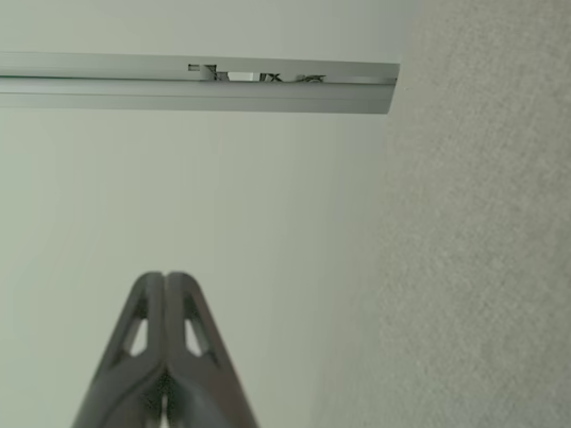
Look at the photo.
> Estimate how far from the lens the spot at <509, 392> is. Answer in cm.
23.5 centimeters
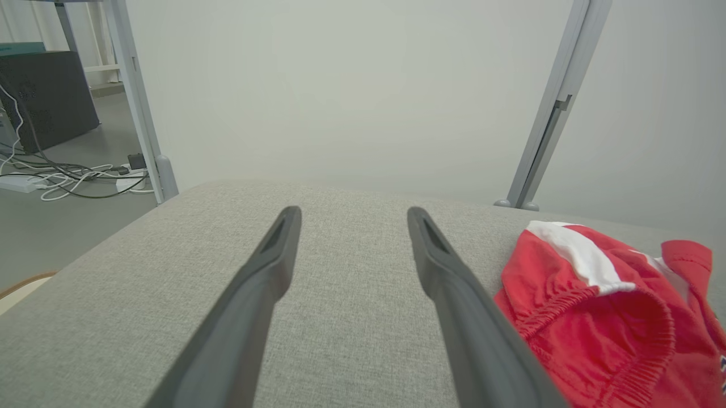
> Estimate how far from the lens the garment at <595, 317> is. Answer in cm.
19.0 centimeters
